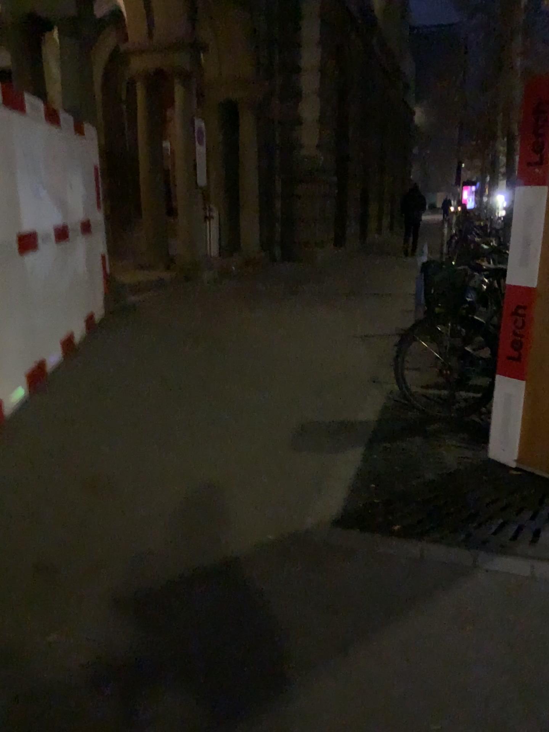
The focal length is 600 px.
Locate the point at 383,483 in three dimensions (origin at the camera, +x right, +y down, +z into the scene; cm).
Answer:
(58, 66, 320)

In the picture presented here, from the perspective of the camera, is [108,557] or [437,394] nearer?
[108,557]

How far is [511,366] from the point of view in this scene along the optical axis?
3223 millimetres

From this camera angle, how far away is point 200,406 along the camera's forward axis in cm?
422

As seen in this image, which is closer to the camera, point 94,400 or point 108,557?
point 108,557

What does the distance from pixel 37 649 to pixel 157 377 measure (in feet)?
9.66

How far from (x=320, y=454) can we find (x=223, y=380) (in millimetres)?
1463

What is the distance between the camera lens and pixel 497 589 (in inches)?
89.4

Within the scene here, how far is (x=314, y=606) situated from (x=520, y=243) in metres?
2.04

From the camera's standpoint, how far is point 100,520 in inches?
109

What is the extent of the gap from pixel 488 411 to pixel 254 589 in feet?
6.16

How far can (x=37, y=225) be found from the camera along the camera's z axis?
4.59 metres

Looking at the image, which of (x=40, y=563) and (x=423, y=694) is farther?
(x=40, y=563)

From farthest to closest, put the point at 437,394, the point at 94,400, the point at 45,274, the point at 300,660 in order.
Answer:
the point at 45,274 > the point at 94,400 > the point at 437,394 > the point at 300,660

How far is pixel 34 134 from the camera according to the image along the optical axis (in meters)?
4.58

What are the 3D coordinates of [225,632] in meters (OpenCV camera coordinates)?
(-0.16, 0.93, 2.06)

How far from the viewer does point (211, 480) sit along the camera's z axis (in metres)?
3.15

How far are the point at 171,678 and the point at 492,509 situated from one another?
68.9 inches

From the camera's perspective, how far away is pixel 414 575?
2375 mm

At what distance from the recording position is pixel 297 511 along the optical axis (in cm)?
289

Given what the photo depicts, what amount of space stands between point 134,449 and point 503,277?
2.27 m

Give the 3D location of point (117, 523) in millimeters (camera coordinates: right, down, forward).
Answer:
(-706, 748, 2736)

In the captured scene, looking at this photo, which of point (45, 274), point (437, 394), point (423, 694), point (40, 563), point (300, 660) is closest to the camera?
point (423, 694)
